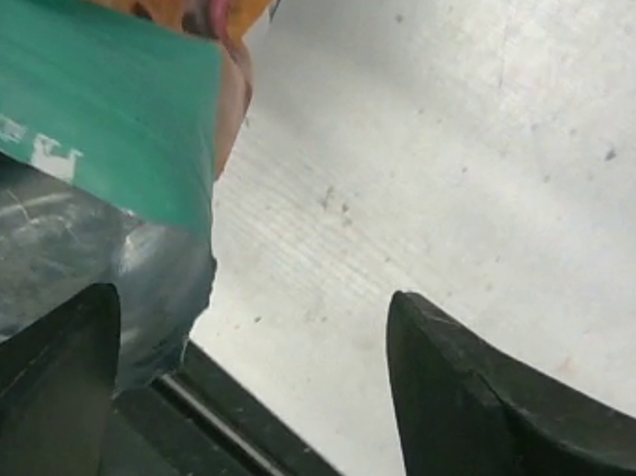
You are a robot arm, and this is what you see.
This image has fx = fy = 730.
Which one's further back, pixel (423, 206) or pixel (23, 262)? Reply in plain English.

The farther one is pixel (423, 206).

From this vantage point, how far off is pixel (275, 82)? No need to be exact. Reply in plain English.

Around 394 mm.

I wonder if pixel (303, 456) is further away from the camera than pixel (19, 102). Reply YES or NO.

YES

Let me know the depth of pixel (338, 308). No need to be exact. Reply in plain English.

I'd estimate 402 mm.

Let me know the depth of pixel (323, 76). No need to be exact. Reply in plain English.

Estimated at 387 mm.

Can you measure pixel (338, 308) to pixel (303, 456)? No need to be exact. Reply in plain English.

91 mm or so.

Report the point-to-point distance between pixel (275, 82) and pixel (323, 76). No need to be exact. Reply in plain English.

Approximately 27 mm.

